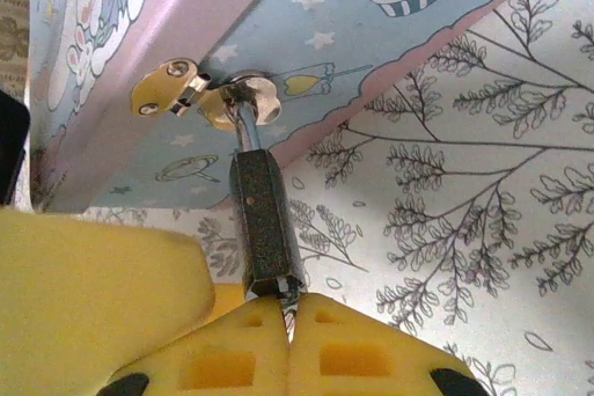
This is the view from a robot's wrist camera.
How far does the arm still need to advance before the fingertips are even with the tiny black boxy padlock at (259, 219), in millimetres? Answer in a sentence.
Depth-wise, along the approach, the tiny black boxy padlock at (259, 219) lies in front of the fingers by 7 mm.
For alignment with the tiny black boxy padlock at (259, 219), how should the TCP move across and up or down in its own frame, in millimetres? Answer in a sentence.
The alignment correction needed for the tiny black boxy padlock at (259, 219) in gripper coordinates is 6 mm left and 20 mm up.
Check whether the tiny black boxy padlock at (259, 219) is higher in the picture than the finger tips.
Yes.
